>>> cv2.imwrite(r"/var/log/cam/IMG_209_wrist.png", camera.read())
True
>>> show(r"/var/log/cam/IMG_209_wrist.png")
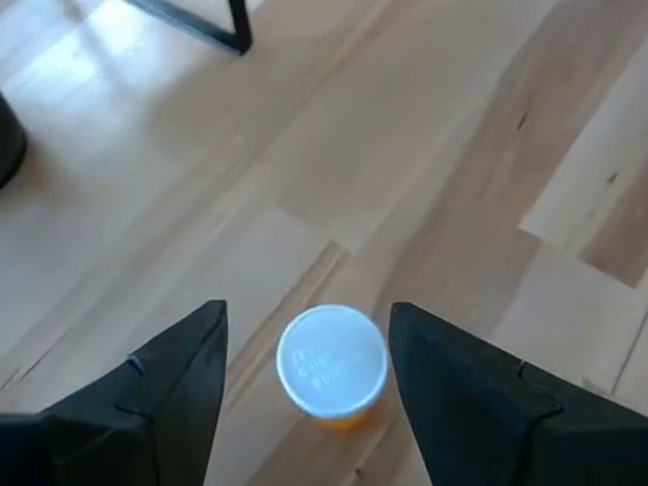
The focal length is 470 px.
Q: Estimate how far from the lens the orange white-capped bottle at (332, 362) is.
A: 111 mm, roughly.
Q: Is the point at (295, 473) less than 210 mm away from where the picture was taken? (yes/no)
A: Yes.
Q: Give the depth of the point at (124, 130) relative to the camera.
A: Around 223 mm.
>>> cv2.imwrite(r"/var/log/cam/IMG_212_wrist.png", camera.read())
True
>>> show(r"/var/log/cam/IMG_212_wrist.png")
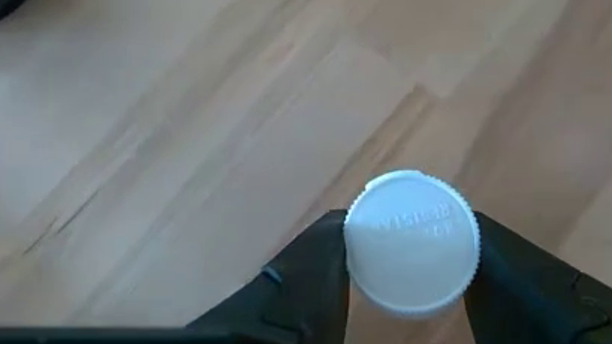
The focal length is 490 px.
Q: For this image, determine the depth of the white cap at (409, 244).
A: 89 mm.
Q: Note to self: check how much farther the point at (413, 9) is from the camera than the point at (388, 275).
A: That's about 79 mm.
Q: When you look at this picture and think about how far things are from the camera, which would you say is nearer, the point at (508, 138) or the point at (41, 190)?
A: Should be the point at (508, 138).
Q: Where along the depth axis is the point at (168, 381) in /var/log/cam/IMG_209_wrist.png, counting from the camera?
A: Looks like 65 mm.
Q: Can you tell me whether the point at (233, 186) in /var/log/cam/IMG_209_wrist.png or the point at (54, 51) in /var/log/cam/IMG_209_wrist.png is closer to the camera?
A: Going with the point at (233, 186) in /var/log/cam/IMG_209_wrist.png.
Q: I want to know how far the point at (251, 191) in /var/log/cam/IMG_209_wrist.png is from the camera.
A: Maybe 205 mm.
